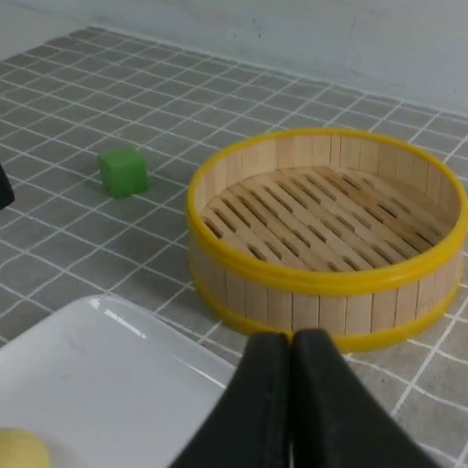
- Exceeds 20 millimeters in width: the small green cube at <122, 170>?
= yes
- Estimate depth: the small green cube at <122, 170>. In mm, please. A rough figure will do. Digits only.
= 669
